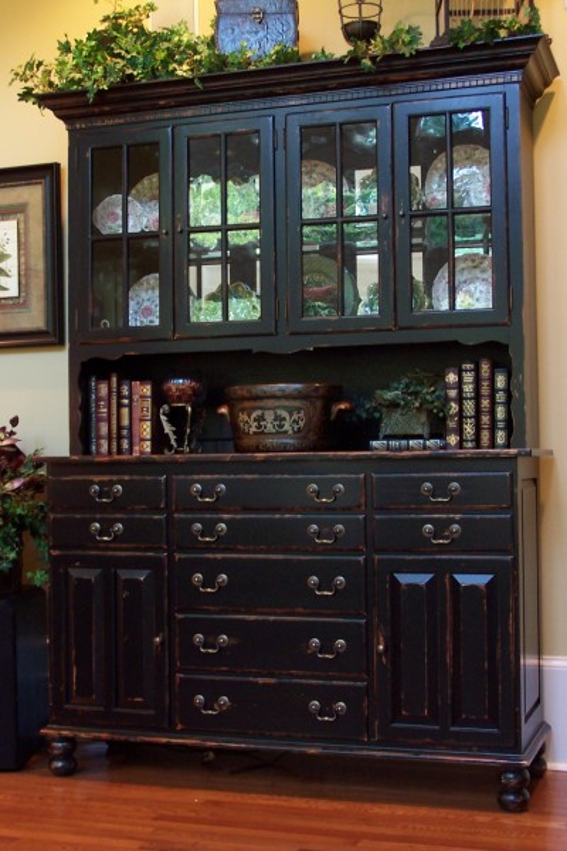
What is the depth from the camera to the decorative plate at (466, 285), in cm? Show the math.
Edges: (433, 282), (492, 282)
Real size parallel to the image plane ≈ 16.0 cm
Apparent size = 492 − 433 = 59 px
Focal length ≈ 1170 px
Depth = focal length × real size / apparent size = 1170 × 16.0 / 59 = 317.3 cm
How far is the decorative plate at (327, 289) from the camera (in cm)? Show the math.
Edges: (319, 253), (319, 316)
Real size parallel to the image plane ≈ 17.7 cm
Apparent size = 316 − 253 = 63 px
Depth = focal length × real size / apparent size = 1170 × 17.7 / 63 = 328.7 cm
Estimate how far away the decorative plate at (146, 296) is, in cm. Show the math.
Edges: (145, 275), (144, 326)
Real size parallel to the image plane ≈ 15.2 cm
Apparent size = √((145 − 144)² + (326 − 275)²) = 51 px
Depth = focal length × real size / apparent size = 1170 × 15.2 / 51 = 348.7 cm
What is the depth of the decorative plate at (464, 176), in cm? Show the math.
Edges: (425, 177), (490, 177)
Real size parallel to the image plane ≈ 17.5 cm
Apparent size = 490 − 425 = 65 px
Depth = focal length × real size / apparent size = 1170 × 17.5 / 65 = 315.0 cm
